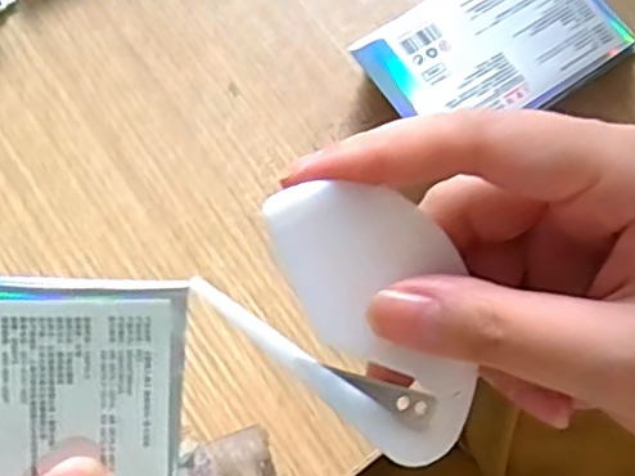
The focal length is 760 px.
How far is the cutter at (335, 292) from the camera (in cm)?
17.5
